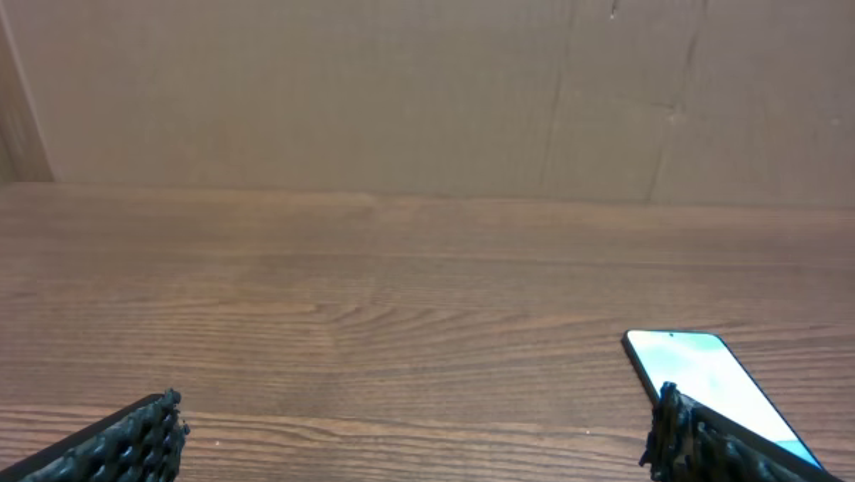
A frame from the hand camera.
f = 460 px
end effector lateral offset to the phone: 8.4 in to the right
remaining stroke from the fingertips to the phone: 7.9 in
